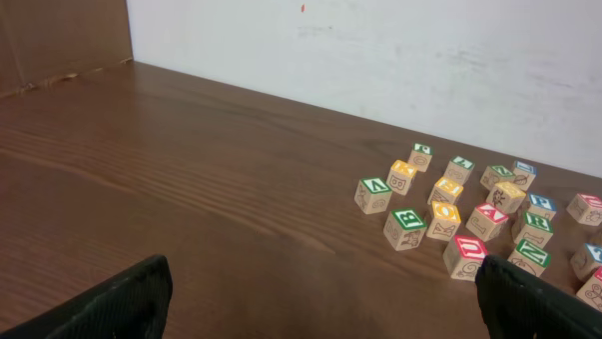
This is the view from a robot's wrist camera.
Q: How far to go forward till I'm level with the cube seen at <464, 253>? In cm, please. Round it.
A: Estimated 17 cm.
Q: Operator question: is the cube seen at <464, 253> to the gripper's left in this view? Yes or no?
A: no
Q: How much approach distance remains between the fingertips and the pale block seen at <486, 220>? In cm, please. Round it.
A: 23 cm or so.
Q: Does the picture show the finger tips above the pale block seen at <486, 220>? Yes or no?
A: No.
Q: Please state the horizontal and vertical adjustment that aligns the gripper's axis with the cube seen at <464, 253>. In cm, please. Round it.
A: The alignment correction needed for the cube seen at <464, 253> in the gripper's frame is 14 cm to the right and 14 cm down.
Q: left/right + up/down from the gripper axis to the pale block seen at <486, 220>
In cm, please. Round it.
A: It's 19 cm to the right and 15 cm down in the gripper's frame.
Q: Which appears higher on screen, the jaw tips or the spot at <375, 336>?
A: In the shot, the jaw tips appear higher than the spot at <375, 336>.
